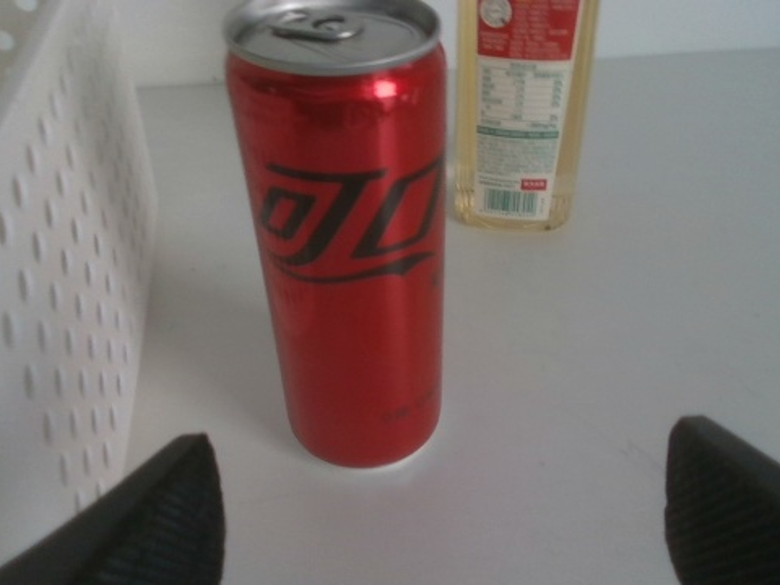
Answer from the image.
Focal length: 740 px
- jaw tip to the aluminium soda can distance: 8.5 cm
